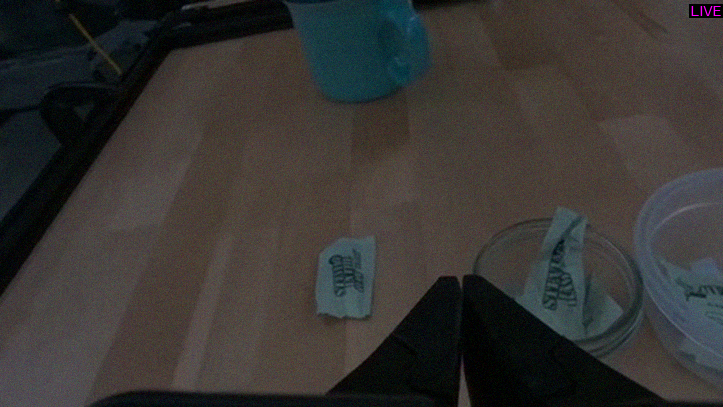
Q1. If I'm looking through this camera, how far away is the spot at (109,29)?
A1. 273.0 centimeters

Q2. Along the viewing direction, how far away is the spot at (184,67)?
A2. 58.0 centimeters

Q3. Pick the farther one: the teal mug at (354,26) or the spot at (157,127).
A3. the spot at (157,127)

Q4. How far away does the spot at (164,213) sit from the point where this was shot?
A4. 37.2 centimeters

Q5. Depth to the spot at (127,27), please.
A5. 270.7 centimeters

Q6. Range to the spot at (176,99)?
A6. 52.1 centimeters

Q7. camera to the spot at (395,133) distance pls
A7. 39.2 centimeters

